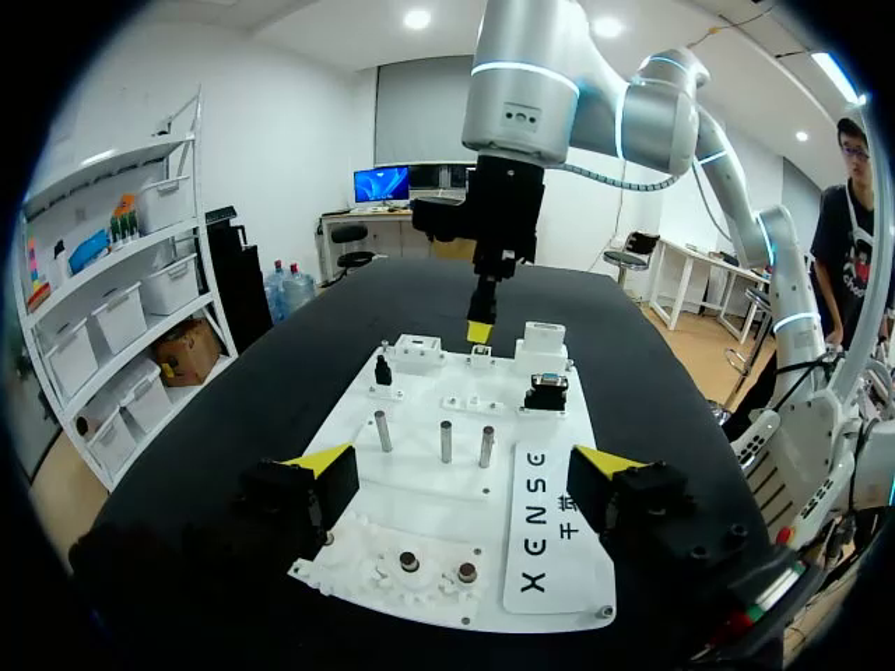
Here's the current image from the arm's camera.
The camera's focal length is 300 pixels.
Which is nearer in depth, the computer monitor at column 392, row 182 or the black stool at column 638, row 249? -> the black stool
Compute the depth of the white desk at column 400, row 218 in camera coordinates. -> 87.4 inches
